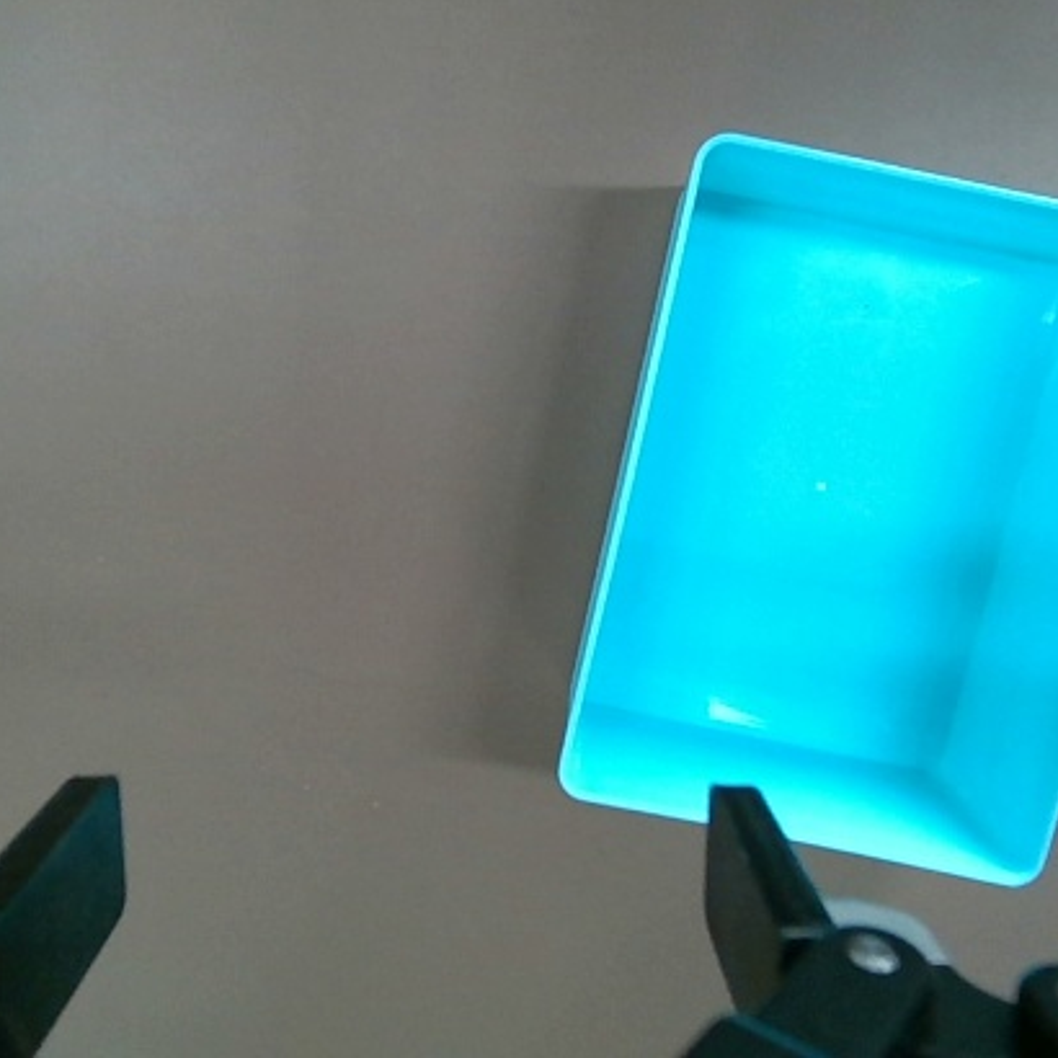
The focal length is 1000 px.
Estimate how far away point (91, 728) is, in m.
0.60
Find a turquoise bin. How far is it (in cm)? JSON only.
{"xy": [914, 380], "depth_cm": 55.2}
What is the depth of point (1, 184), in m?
0.56
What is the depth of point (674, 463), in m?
0.56
